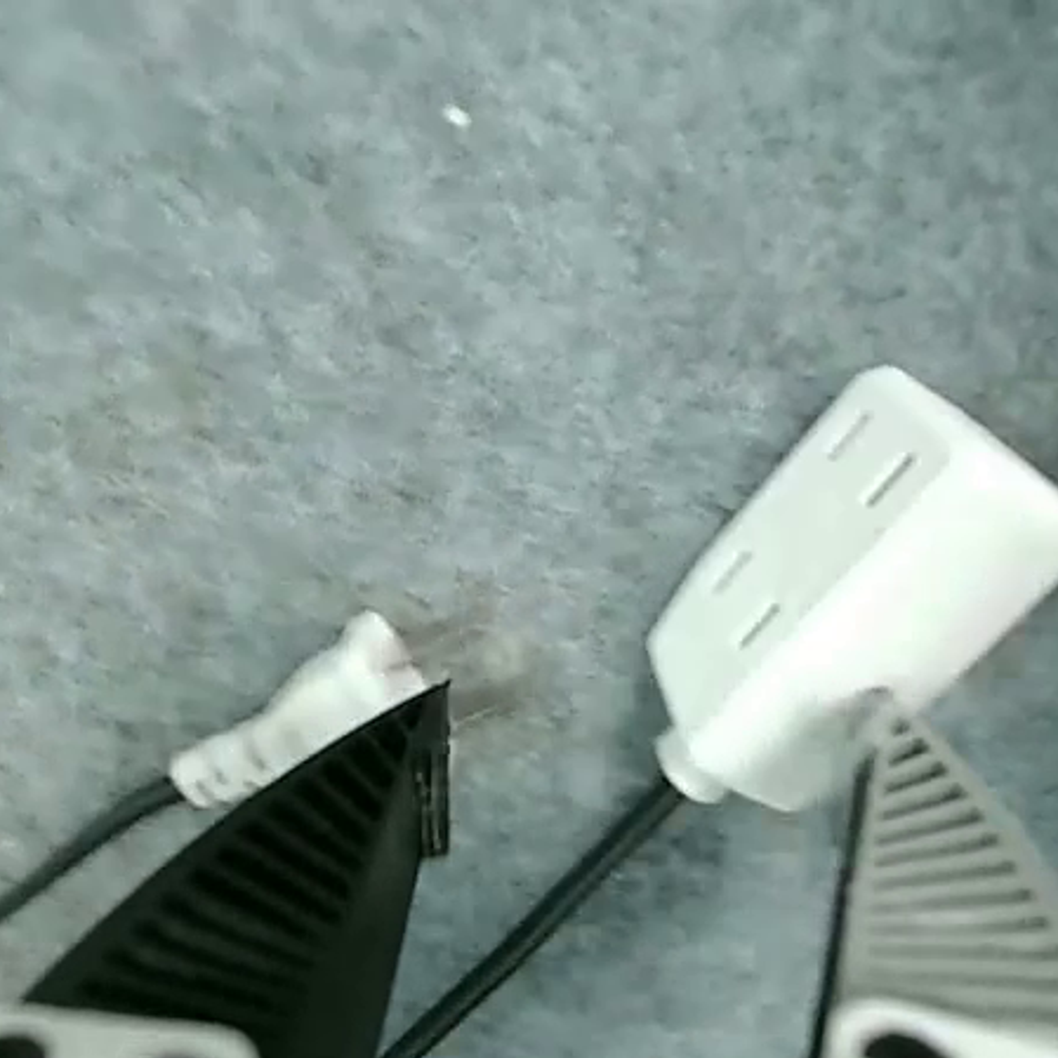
Can u tell how long the white outlet socket block near (873,590) is
(Unit: centimeters)

5.1 centimetres

Measure the width of the white outlet socket block near (873,590) from the image. (Unit: centimeters)

3.3 centimetres

Work out which of the white outlet socket block near (873,590) and the small white two-prong plug near (309,710) is closer to the camera.

the white outlet socket block

